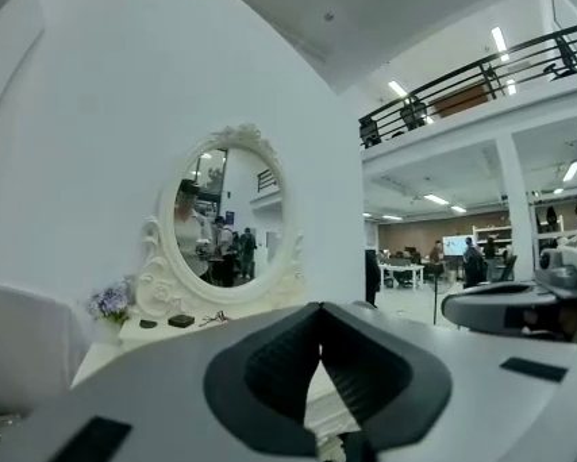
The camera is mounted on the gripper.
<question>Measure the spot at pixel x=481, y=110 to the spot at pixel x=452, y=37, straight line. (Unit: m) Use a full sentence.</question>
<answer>The 3D distance between the spot at pixel x=481, y=110 and the spot at pixel x=452, y=37 comes to 2.67 m.</answer>
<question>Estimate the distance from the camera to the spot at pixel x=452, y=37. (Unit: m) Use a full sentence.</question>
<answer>The spot at pixel x=452, y=37 appears at a camera distance of 2.21 m.</answer>
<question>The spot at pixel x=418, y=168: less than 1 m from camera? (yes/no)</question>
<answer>no</answer>
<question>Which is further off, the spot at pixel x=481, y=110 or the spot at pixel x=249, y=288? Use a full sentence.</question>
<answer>Between the spot at pixel x=481, y=110 and the spot at pixel x=249, y=288, the greater distance from the camera belongs to the spot at pixel x=481, y=110.</answer>
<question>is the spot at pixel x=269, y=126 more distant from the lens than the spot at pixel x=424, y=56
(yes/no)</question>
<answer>no</answer>
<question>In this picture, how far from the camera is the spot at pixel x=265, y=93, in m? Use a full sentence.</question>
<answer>The distance from the camera to the spot at pixel x=265, y=93 is 0.89 m.</answer>
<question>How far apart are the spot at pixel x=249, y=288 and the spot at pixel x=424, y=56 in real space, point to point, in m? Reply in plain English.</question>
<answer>Straight-line distance, the spot at pixel x=249, y=288 to the spot at pixel x=424, y=56: 5.56 m.</answer>
